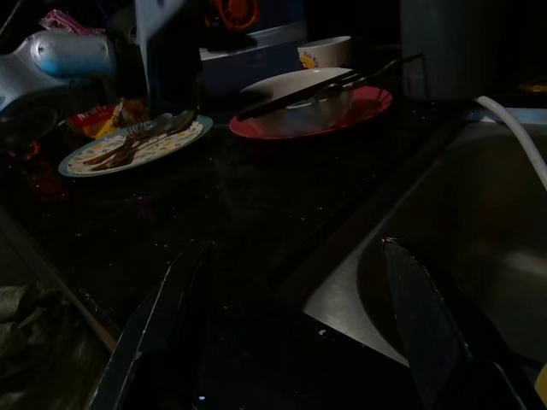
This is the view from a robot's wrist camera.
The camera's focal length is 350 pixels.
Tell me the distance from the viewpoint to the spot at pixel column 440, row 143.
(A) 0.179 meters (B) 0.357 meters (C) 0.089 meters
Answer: B
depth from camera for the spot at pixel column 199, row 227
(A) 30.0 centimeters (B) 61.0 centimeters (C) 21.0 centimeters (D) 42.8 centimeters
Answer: A
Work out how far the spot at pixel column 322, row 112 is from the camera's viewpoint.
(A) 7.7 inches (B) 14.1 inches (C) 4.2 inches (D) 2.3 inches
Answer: B
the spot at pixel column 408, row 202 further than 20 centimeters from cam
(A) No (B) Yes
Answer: B
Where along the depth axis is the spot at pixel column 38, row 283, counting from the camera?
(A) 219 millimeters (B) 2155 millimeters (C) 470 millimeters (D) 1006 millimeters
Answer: D
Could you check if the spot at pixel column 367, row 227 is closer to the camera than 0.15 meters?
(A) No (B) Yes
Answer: A
